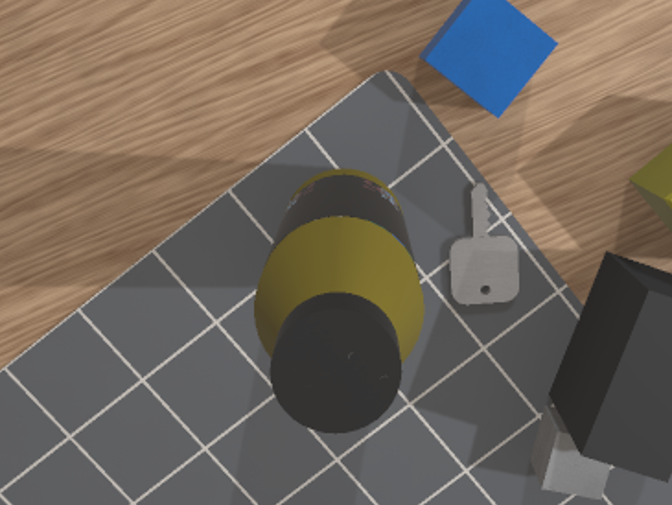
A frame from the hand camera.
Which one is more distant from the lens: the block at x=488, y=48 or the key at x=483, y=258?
the key
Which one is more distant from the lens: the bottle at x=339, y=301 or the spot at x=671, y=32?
the spot at x=671, y=32
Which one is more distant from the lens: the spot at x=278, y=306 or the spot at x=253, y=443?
the spot at x=253, y=443
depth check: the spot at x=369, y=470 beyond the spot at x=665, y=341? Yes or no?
yes
